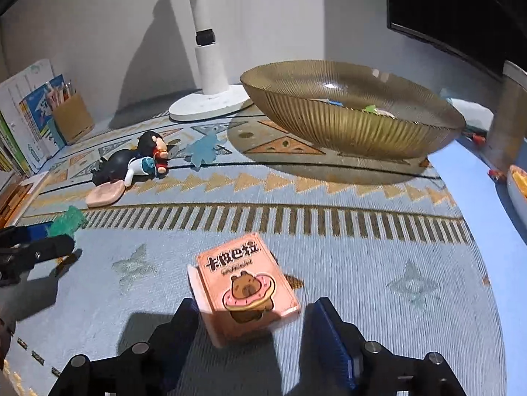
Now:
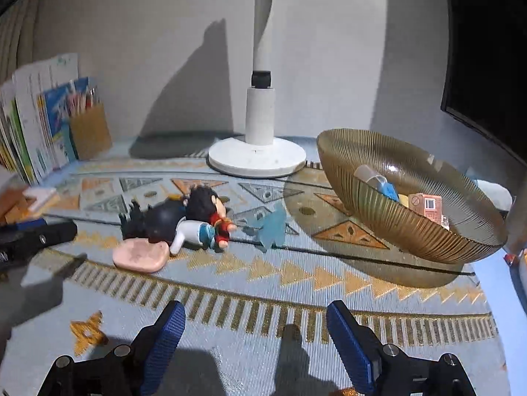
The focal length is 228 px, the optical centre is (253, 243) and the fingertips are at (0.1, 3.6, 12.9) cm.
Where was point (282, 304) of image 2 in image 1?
[202, 205]
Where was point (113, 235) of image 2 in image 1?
[90, 188]
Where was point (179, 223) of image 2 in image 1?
[130, 162]
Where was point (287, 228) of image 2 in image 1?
[221, 150]
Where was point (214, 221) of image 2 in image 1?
[154, 154]
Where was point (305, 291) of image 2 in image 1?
[225, 193]
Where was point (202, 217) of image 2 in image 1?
[147, 154]
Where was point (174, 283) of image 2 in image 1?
[125, 206]
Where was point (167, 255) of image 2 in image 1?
[122, 188]
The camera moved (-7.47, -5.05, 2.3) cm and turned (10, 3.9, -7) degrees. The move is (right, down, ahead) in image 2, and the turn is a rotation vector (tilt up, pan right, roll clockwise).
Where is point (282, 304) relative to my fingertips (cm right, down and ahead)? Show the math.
In image 1: (202, 205)
Lens distortion: small
With the camera's turn undone = (202, 205) rotated by (-10, -3.9, 7) degrees = (189, 238)
Parallax in x = 189 - 282 = -93 px
Pixels from centre = 189 - 253 = -64 px
Depth = (focal length · move right - pixels from centre · move ahead) / parallax = (228 · (-7.47) - (-64) · 2.3) / (-93) = (-1703.16 - (-147.2)) / (-93) = -1555.96 / (-93) = 16.7 cm
Right of the camera ≈ 2.2 cm
Down from the camera ≈ 4.6 cm
From the fingertips = (right, down, depth) - fingertips = (2.2, 4.6, 16.7) - (0.1, 3.6, 12.9) = (2.1, 1.0, 3.8) cm
Between the fingers? no
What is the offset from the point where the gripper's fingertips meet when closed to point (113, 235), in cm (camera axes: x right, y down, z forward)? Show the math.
In image 1: (90, 188)
Lens distortion: too large to triangulate
Depth ≈ 21.3 cm
Right of the camera ≈ -15.2 cm
Down from the camera ≈ -0.9 cm
From the fingertips = (right, down, depth) - fingertips = (-15.2, -0.9, 21.3) - (0.1, 3.6, 12.9) = (-15.3, -4.5, 8.4) cm
Between the fingers? no
